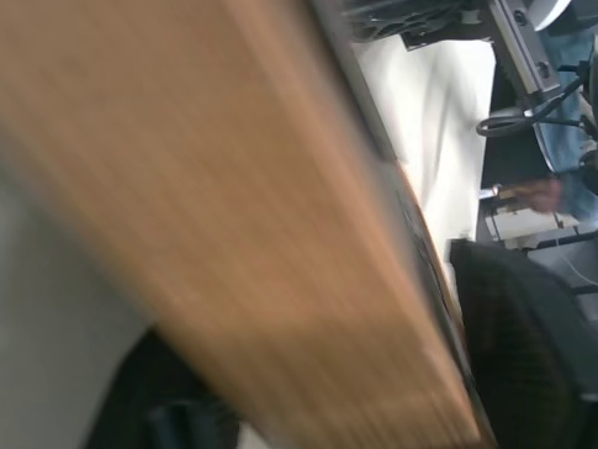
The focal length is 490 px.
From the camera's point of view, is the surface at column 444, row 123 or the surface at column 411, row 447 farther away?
surface at column 444, row 123

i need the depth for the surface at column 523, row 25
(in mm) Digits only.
169

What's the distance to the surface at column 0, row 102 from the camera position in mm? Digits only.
55

